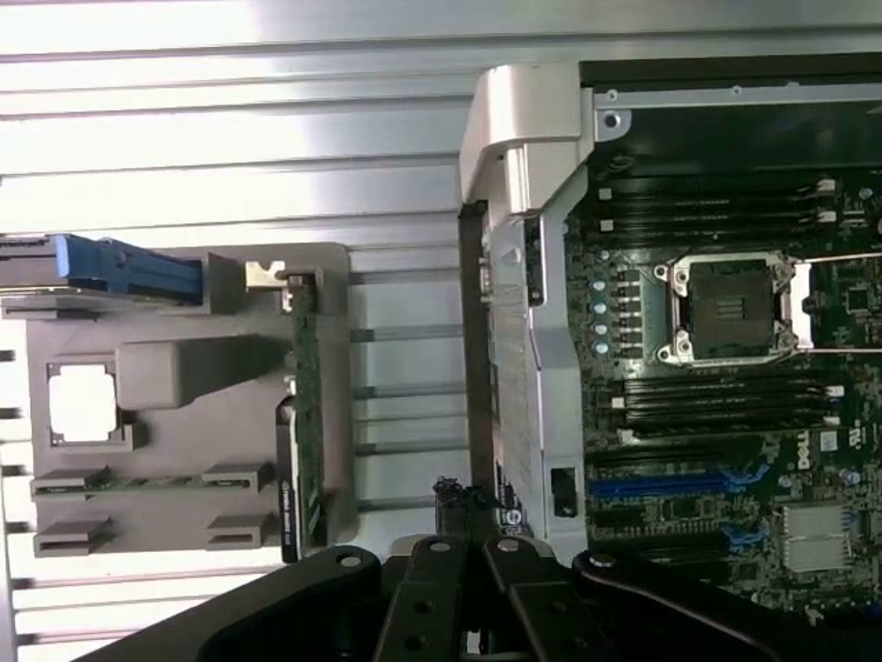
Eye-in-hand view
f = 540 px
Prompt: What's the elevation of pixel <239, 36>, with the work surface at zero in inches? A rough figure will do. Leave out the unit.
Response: 0

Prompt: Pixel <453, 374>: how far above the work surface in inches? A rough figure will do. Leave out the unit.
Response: 0

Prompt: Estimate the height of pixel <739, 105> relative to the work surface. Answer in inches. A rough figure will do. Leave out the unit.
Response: 7

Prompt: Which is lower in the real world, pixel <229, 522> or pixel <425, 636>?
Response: pixel <229, 522>

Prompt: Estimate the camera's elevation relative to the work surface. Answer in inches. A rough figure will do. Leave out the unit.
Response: 15

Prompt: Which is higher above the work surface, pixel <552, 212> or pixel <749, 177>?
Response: pixel <552, 212>

